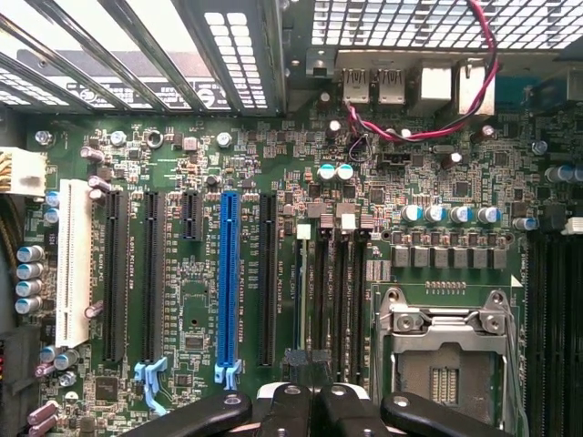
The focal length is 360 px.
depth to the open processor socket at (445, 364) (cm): 18.9
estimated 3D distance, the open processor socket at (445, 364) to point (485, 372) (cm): 2.2
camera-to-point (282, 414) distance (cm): 8.3
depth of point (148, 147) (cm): 19.6
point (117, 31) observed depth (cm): 11.4
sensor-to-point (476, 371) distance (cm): 18.9
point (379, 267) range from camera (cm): 19.3
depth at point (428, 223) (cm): 19.3
